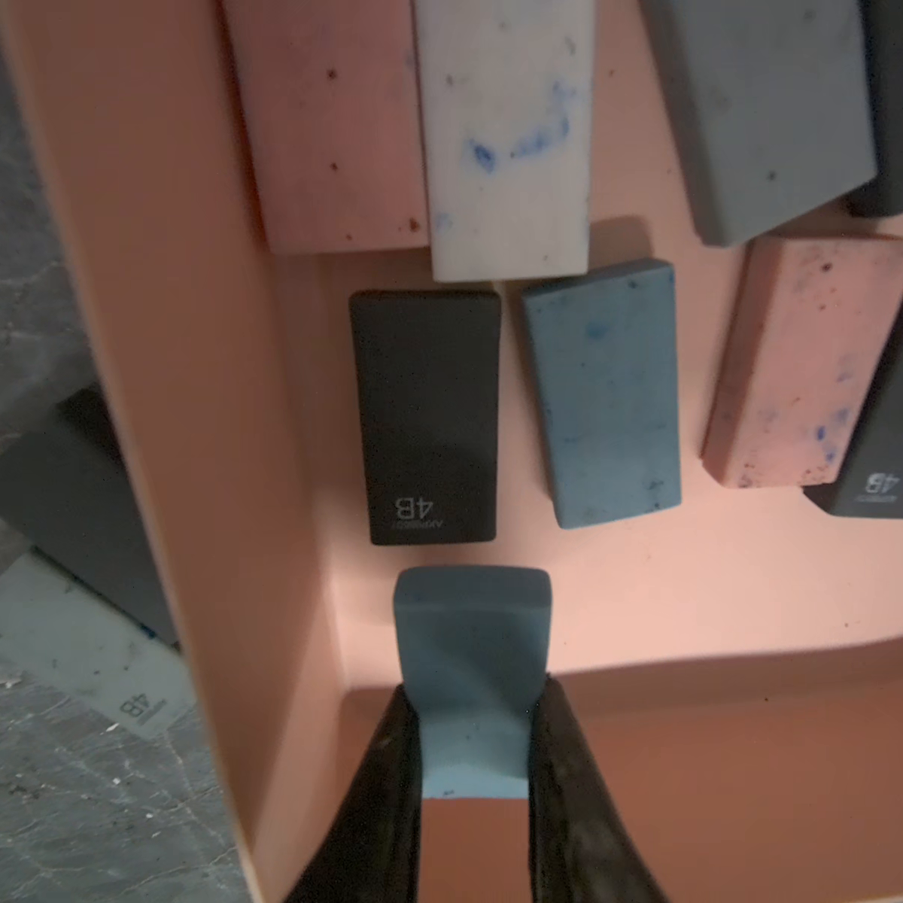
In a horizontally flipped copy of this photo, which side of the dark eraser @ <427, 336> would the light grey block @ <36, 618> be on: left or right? right
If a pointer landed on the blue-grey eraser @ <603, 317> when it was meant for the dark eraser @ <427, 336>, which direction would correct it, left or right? left
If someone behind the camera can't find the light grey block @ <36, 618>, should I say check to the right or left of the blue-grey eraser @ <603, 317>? left
